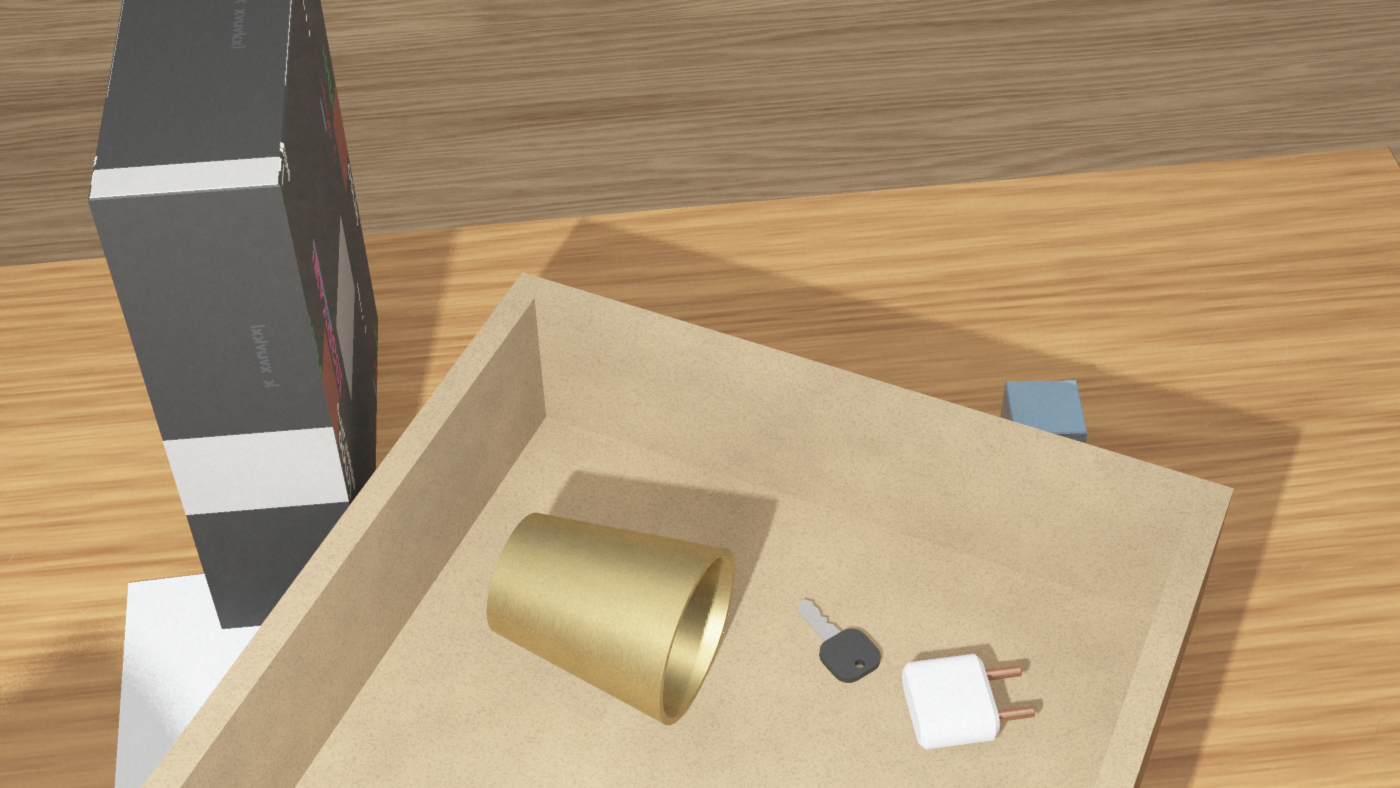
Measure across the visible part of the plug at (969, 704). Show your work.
Physical size ≈ 3.4 cm
Edges: (963, 655), (974, 742)
Apparent size = sqrt((974 - 963)^2 + (742 - 655)^2) = 88 px
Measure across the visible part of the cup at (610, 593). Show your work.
Physical size ≈ 5.8 cm
Edges: (582, 679), (632, 531)
Apparent size = sqrt((632 - 582)^2 + (679 - 531)^2) = 156 px
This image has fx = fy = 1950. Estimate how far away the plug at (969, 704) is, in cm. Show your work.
Distance = focal length * physical size / apparent size = 1950 * 3.4 / 88 = 75.3 cm
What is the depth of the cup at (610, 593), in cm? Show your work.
Distance = focal length * physical size / apparent size = 1950 * 5.8 / 156 = 72.5 cm
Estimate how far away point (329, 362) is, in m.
0.708
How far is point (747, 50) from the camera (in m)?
2.455
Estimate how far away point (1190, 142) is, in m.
2.322
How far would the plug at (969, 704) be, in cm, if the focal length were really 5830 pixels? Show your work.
Distance = focal length * physical size / apparent size = 5830 * 3.4 / 88 = 225.2 cm
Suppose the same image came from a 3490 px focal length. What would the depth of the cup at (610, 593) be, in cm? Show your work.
Distance = focal length * physical size / apparent size = 3490 * 5.8 / 156 = 129.8 cm
